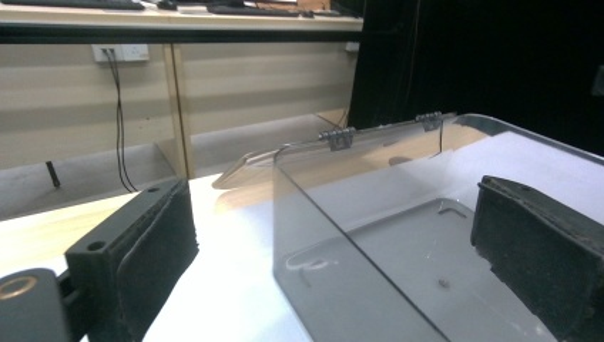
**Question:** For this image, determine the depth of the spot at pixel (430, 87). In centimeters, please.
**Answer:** 134.4

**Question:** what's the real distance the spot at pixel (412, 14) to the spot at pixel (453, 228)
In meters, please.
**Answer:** 1.199

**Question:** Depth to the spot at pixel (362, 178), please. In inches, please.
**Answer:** 10.5

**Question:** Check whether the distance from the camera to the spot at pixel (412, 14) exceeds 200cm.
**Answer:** no

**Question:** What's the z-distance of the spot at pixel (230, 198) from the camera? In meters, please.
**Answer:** 0.311

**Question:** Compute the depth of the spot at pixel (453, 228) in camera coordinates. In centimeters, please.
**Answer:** 29.7

